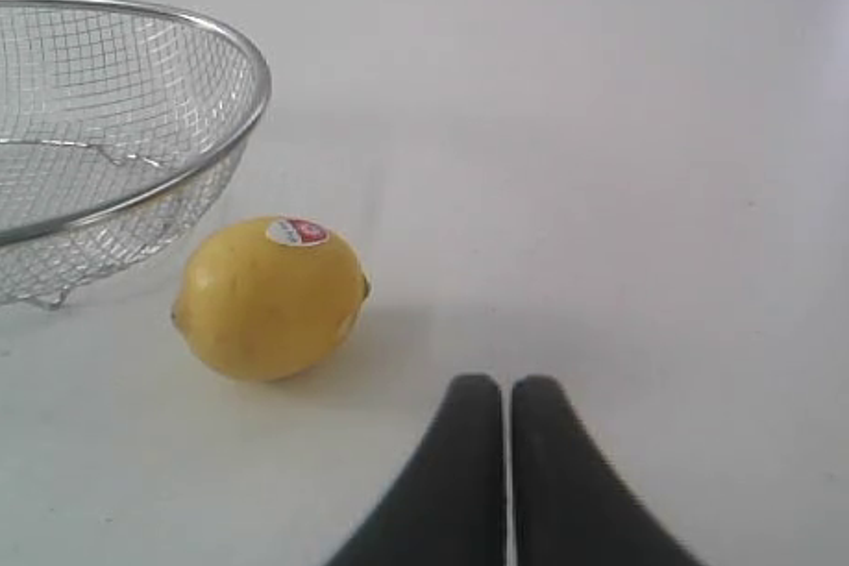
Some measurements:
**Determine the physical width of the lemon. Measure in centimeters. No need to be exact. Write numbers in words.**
Six centimetres

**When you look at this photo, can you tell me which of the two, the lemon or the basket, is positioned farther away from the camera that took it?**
The basket

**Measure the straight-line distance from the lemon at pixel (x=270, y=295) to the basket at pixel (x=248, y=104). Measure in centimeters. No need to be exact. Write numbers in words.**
Eleven centimetres

